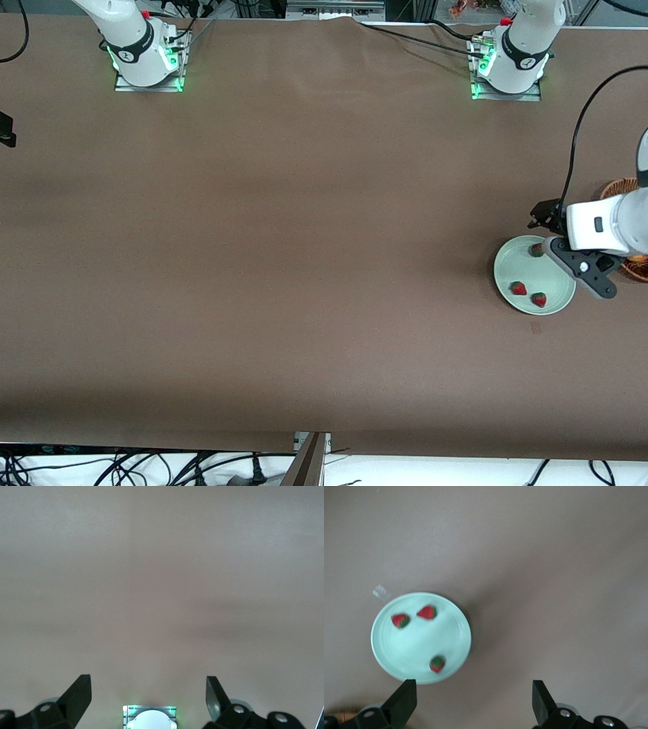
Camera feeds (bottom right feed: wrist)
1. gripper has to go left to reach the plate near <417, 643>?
yes
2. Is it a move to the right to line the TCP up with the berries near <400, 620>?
no
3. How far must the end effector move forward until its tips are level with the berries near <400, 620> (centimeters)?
22.7 centimeters
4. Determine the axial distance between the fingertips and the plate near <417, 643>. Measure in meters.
0.243 meters
